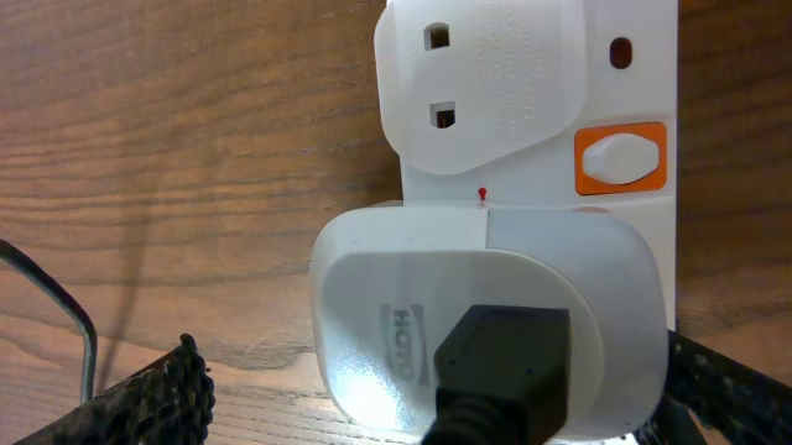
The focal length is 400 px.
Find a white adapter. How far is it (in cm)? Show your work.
Location: (529, 82)
Opposite edges: (337, 217), (674, 220)
Apparent size = √((674 − 337)² + (220 − 217)²) = 337 px
True size ≈ 7.9 cm
Distance from the camera = focal length × true size ÷ apparent size = 400 × 7.9 ÷ 337 = 9.4 cm
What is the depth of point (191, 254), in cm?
16.6
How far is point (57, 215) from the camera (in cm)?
18.8
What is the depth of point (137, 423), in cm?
7.0
